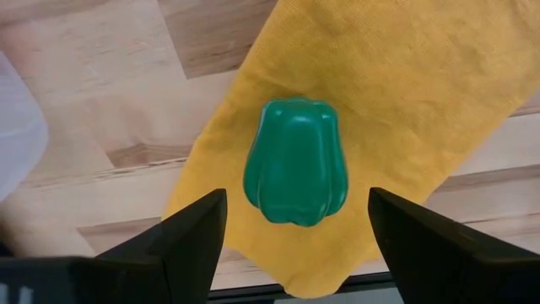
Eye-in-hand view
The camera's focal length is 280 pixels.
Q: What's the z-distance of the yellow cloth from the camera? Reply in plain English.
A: The camera is separated from the yellow cloth by 4.7 inches.
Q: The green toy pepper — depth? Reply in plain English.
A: The camera depth at the green toy pepper is 4.3 inches.
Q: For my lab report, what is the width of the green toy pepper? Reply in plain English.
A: Width-wise, the green toy pepper comes in at 1.6 inches.
